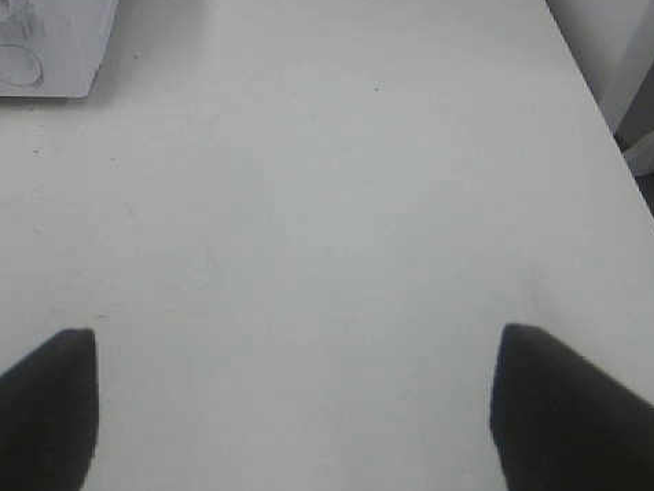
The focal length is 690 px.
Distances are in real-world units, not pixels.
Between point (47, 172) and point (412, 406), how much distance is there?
0.963ft

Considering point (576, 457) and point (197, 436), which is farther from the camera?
point (197, 436)

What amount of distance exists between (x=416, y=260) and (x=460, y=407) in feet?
0.330

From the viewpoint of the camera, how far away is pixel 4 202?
0.456 meters

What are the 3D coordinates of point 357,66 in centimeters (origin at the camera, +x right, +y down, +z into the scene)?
(2.6, -15.1, 57.3)

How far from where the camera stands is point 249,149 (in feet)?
1.646

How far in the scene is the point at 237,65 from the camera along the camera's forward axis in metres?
0.562

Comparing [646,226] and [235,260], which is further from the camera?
[646,226]

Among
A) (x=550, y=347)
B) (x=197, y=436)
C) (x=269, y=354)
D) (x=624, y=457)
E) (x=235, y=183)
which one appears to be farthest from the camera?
(x=235, y=183)

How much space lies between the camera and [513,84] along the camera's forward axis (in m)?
0.572

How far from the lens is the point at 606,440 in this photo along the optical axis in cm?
8.8

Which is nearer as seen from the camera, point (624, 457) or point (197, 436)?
point (624, 457)

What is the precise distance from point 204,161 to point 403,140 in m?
0.151

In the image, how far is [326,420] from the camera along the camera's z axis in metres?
0.378

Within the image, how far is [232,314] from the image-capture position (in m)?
0.415

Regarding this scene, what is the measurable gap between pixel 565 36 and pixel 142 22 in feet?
1.306

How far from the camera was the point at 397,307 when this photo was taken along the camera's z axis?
0.426 metres

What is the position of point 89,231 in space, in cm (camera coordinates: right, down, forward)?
(-15.5, -0.9, 44.5)

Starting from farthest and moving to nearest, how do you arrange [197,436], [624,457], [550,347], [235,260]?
[235,260], [197,436], [550,347], [624,457]

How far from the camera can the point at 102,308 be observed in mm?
411

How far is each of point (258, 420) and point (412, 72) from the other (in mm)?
330

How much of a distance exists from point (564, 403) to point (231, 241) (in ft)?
1.193

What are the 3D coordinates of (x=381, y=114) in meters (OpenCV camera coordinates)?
(0.043, -0.103, 0.536)
